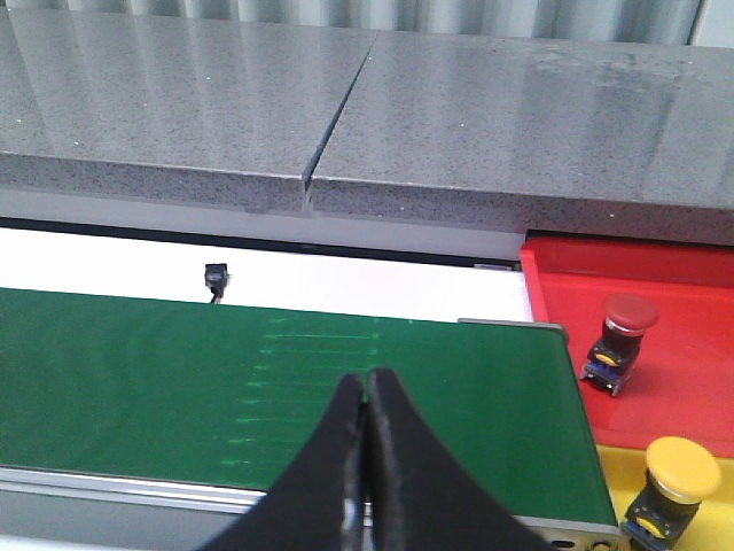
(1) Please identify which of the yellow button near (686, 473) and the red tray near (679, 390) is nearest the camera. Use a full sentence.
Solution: Looking at the yellow button near (686, 473) and the red tray near (679, 390), what sits nearer the lens is the yellow button.
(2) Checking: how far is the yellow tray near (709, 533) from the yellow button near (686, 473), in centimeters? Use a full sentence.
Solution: The actual distance between the yellow tray near (709, 533) and the yellow button near (686, 473) is close to 9 cm.
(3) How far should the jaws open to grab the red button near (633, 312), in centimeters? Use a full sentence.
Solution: The true width of the red button near (633, 312) is 3 cm.
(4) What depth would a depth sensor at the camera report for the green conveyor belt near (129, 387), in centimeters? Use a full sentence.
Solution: Looking through the camera, the green conveyor belt near (129, 387) is about 36 cm away.
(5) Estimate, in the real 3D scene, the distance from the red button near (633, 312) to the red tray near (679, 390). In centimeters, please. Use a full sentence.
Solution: The segment joining the red button near (633, 312) and the red tray near (679, 390) has a length of 9 cm.
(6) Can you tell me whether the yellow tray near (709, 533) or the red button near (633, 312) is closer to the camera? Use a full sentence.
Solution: Between the yellow tray near (709, 533) and the red button near (633, 312), the one more in the foreground is the yellow tray.
